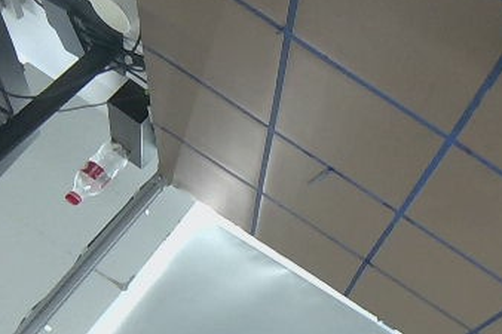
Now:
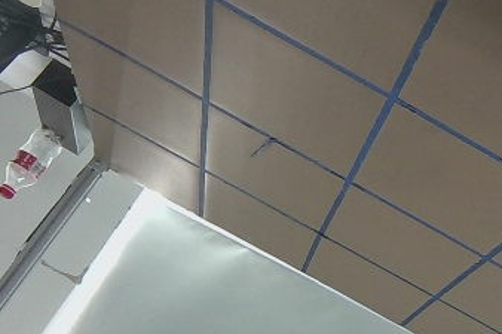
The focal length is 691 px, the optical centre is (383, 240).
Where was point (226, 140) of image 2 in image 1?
[286, 166]
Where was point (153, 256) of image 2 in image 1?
[198, 269]
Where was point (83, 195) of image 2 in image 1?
[144, 207]
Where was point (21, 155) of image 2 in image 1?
[90, 165]
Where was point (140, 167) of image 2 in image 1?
[200, 184]
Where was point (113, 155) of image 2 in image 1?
[176, 171]
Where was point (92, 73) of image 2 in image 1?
[167, 95]
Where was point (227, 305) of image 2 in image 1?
[265, 322]
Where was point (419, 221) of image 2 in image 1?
[464, 257]
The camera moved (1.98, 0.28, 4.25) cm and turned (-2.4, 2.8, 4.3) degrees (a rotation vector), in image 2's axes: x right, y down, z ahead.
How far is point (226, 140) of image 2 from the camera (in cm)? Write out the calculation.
Same point in image 1: (286, 166)
Lens distortion: small
Without the rotation = (286, 166) rotated by (2.4, -2.8, -4.3) degrees = (244, 145)
Parallax in x = 244 - 226 = 18 px
Pixels from centre = 244 - 383 = -139 px
Depth = (focal length * move right - pixels from centre * move ahead) / parallax = (691 * 1.98 - (-139) * 4.25) / 18 = (1368.18 - (-590.75)) / 18 = 1958.93 / 18 = 108.8 cm
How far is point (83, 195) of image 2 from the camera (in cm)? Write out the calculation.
Same point in image 1: (144, 207)
Lens distortion: small
Without the rotation = (144, 207) rotated by (2.4, -2.8, -4.3) degrees = (102, 197)
Parallax in x = 102 - 83 = 19 px
Pixels from centre = 102 - 383 = -281 px
Depth = (focal length * move right - pixels from centre * move ahead) / parallax = (691 * 1.98 - (-281) * 4.25) / 19 = (1368.18 - (-1194.25)) / 19 = 2562.43 / 19 = 134.9 cm
